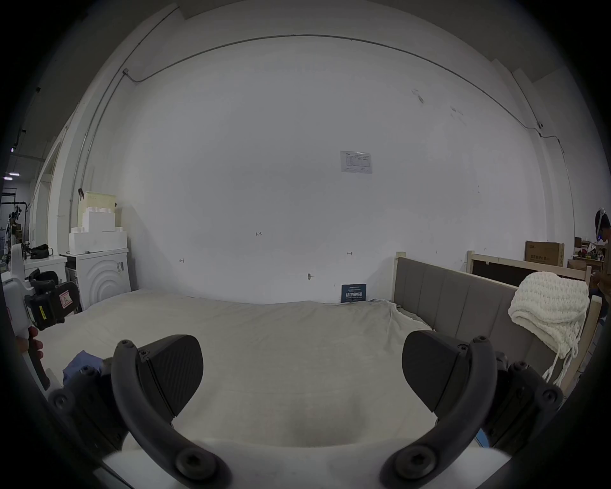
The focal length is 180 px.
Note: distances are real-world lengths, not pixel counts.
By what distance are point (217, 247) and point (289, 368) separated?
0.96 metres

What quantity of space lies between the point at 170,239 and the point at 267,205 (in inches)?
33.43

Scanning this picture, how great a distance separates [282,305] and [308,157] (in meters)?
1.00

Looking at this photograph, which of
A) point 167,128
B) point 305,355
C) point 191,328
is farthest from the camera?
point 167,128

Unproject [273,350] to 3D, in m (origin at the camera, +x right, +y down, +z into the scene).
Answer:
(-0.128, 0.412, 0.624)

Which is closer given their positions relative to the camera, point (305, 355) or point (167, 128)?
point (305, 355)

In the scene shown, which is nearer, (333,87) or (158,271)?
(333,87)

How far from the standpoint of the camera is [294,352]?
0.61 metres

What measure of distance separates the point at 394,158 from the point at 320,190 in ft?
2.08

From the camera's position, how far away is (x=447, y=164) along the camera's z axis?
113.9 centimetres

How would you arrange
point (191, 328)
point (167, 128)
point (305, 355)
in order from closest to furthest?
1. point (305, 355)
2. point (191, 328)
3. point (167, 128)

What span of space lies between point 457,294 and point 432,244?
802mm

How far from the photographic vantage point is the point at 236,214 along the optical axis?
3.834ft

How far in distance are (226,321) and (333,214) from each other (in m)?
0.91

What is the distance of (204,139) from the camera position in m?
1.13

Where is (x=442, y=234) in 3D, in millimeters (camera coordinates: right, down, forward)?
(1097, -85, 1180)

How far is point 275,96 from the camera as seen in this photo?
1.11m

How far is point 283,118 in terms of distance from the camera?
112.9 cm

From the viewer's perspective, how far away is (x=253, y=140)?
1.14 metres

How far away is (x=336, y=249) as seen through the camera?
1189 millimetres

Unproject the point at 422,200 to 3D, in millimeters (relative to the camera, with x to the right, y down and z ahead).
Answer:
(884, -342, 1167)

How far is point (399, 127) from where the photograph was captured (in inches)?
44.45

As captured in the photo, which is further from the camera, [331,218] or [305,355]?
[331,218]
